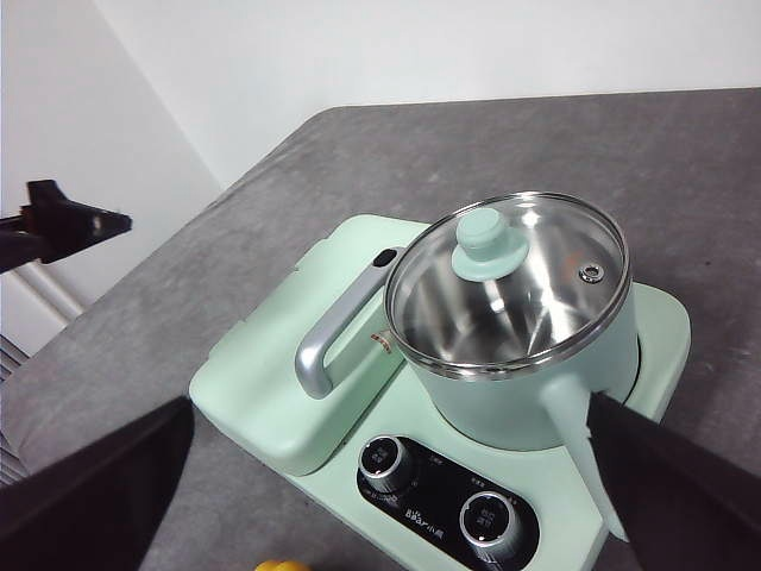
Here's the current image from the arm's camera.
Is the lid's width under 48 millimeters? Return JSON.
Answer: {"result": false}
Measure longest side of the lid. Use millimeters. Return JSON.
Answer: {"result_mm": 152}
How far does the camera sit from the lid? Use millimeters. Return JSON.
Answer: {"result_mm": 325}
